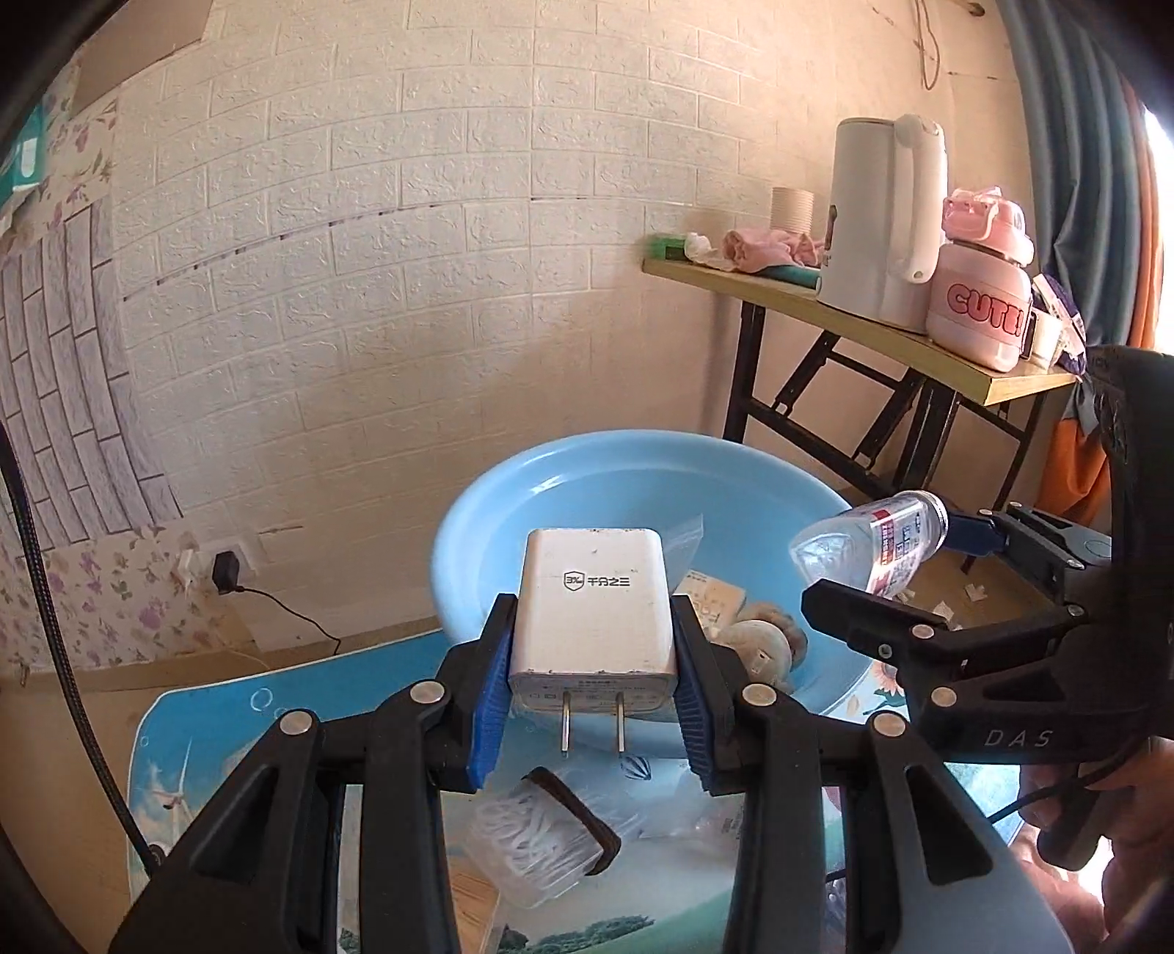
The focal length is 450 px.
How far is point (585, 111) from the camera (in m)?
0.51
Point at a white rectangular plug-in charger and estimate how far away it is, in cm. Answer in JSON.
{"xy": [591, 601], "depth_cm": 10.5}
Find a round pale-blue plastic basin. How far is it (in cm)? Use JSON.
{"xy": [513, 514], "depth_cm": 29.2}
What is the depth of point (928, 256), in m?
0.25
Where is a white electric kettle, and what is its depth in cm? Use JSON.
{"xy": [880, 219], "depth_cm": 29.4}
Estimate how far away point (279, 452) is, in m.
0.60
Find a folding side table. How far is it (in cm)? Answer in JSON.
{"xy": [864, 329], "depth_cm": 35.1}
